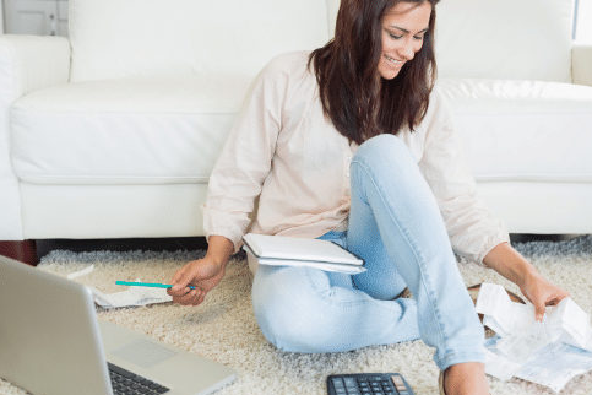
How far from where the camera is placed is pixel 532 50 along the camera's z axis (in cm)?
202

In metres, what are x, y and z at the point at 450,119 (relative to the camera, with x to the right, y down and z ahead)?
(0.29, -0.15, 1.21)

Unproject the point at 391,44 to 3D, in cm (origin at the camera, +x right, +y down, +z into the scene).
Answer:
(16, -25, 106)

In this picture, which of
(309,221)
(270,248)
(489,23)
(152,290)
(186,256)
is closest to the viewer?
(270,248)

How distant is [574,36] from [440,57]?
1.42 metres

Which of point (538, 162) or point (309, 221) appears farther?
point (538, 162)

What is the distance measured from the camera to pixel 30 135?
1.42 m

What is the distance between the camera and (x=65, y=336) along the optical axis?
0.77 metres

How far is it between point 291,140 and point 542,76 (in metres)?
1.20

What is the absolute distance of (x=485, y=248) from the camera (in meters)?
1.11

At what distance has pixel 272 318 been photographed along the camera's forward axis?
1.02m

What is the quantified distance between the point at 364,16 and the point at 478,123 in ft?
1.91

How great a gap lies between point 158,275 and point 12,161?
0.41 metres

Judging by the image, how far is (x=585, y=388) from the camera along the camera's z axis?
1.02 m

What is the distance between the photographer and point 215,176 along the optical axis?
119 centimetres

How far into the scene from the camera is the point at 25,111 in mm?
1407

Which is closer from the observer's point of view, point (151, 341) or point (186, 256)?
point (151, 341)

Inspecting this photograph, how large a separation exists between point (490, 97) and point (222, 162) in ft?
2.40

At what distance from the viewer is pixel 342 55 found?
1097mm

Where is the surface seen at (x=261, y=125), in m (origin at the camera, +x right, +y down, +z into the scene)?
(-0.06, -0.13, 1.17)

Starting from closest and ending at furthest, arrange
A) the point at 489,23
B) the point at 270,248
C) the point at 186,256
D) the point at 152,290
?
the point at 270,248 → the point at 152,290 → the point at 186,256 → the point at 489,23

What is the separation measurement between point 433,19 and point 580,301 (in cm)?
71

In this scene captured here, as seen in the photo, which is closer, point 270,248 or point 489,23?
point 270,248
